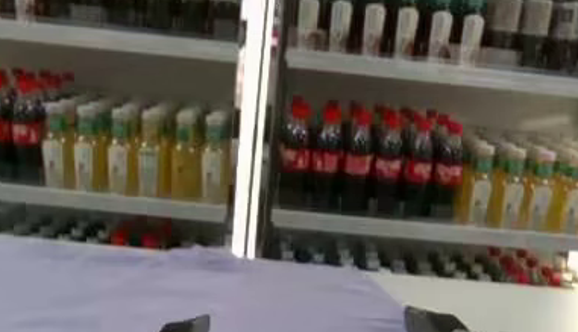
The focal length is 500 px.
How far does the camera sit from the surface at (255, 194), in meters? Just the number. 1.043
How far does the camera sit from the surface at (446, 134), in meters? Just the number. 1.146
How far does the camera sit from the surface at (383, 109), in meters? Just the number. 1.308
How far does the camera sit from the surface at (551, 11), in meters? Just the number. 1.128
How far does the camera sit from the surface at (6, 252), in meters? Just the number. 0.569
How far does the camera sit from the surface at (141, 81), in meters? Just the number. 1.461
